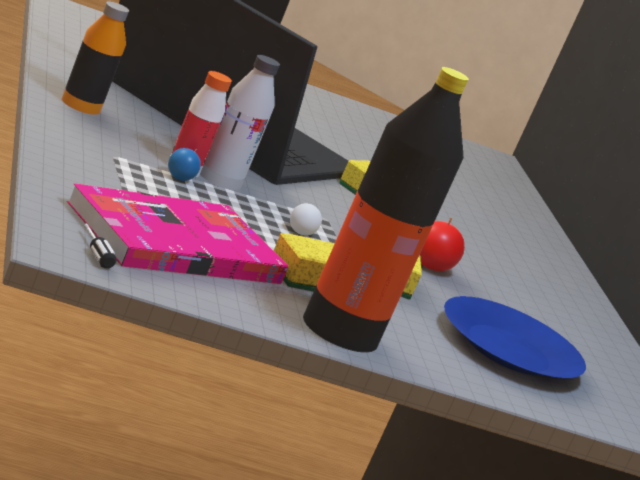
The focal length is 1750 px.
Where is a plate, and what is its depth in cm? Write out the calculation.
Pixel: (514, 338)
Edges: (445, 305), (582, 373)
Span in pixels = √((582 − 445)² + (373 − 305)²) = 153 px
True span ≈ 17.6 cm
Distance from the camera = focal length × true span / span in pixels = 1750 × 17.6 / 153 = 201.3 cm
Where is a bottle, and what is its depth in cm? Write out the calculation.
Pixel: (242, 126)
Edges: (218, 185), (269, 57)
Span in pixels = √((269 − 218)² + (185 − 57)²) = 138 px
True span ≈ 17.1 cm
Distance from the camera = focal length × true span / span in pixels = 1750 × 17.1 / 138 = 216.8 cm
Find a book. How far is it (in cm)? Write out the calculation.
Pixel: (176, 235)
Edges: (84, 222), (271, 249)
Span in pixels = √((271 − 84)² + (249 − 222)²) = 189 px
True span ≈ 21.7 cm
Distance from the camera = focal length × true span / span in pixels = 1750 × 21.7 / 189 = 200.9 cm
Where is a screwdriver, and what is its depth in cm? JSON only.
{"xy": [102, 251], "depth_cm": 179.7}
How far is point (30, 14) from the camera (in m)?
2.523
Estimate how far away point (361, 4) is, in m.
5.749
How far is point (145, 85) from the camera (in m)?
2.348
